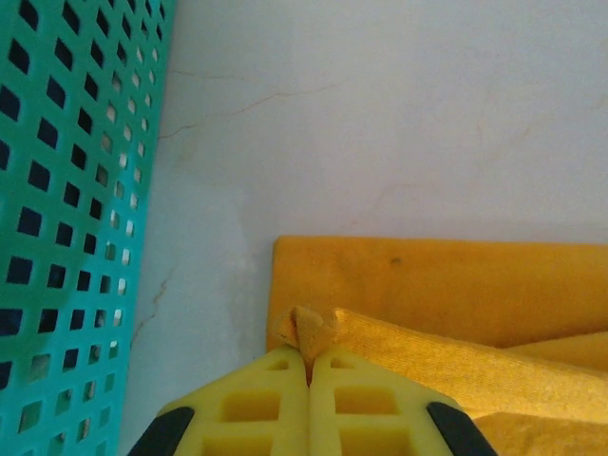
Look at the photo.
depth reading for pixel [184, 177] (m): 0.160
pixel [254, 72] to pixel [322, 372] depth separation (m): 0.092
pixel [254, 72] / pixel [206, 404] distance (m): 0.144
